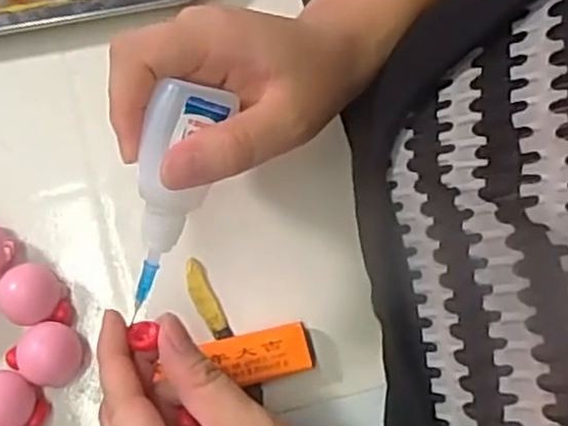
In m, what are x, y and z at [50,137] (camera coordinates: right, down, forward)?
(-0.127, -0.041, 0.377)

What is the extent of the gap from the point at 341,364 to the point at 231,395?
92 mm

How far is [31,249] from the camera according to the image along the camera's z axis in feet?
1.17

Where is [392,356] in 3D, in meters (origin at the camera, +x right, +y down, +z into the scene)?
(0.042, 0.057, 0.292)

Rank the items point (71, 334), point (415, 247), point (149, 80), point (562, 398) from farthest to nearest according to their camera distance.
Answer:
point (71, 334)
point (415, 247)
point (149, 80)
point (562, 398)

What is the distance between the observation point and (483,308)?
0.838 feet

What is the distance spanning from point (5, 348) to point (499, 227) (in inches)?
9.44

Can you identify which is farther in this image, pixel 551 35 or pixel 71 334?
pixel 71 334

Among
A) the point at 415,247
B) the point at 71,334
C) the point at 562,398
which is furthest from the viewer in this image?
the point at 71,334

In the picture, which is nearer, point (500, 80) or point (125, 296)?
point (500, 80)

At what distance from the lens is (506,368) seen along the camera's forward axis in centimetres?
24.7

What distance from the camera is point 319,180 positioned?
14.98 inches

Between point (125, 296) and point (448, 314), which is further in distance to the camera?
point (125, 296)

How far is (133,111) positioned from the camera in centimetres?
25.8

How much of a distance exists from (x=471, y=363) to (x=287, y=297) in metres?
0.14

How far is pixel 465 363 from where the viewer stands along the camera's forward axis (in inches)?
10.24

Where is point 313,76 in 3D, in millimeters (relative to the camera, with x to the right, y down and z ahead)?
(11, -54, 285)

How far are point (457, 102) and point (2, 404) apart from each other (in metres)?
0.24

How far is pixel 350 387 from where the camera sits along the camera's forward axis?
35.3cm

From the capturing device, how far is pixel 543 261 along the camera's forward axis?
240 mm

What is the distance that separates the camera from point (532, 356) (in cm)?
24.0

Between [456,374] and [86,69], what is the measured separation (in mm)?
251

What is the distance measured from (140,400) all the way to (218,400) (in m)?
0.03
